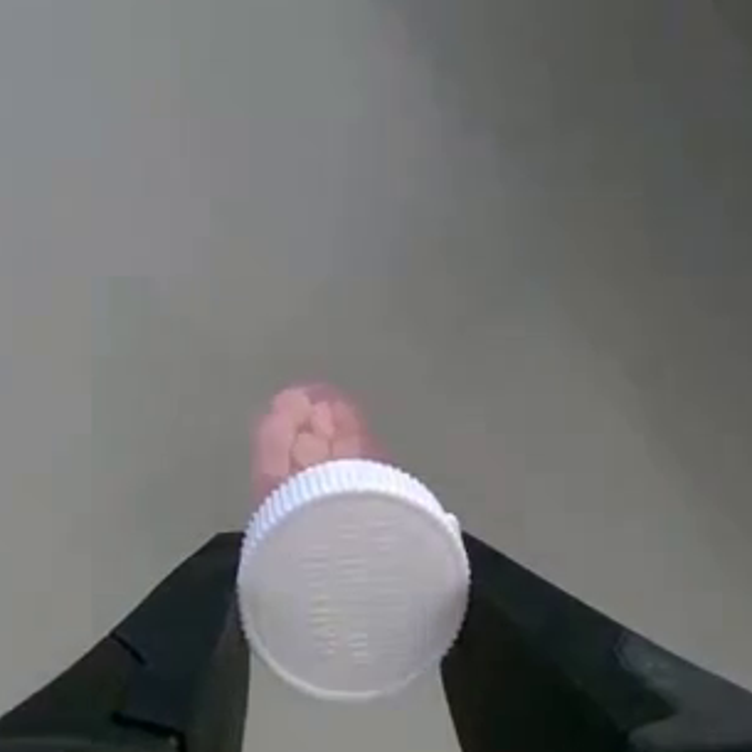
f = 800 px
Query: Any idea how wide the white cap is?
Result: Approximately 23 mm.
Query: What's the camera's distance to the white cap?
Result: About 76 mm from the camera.
